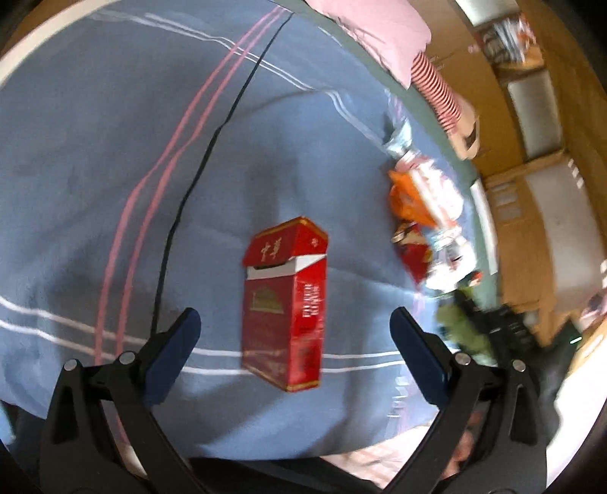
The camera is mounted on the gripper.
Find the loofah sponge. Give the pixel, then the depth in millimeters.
I don't see a loofah sponge.

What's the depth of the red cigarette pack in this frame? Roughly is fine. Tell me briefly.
Measured from the camera, the red cigarette pack is 115 mm away.

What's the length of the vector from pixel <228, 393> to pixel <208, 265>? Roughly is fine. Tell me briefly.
The distance separating pixel <228, 393> and pixel <208, 265> is roughly 88 mm.

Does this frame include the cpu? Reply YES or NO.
NO

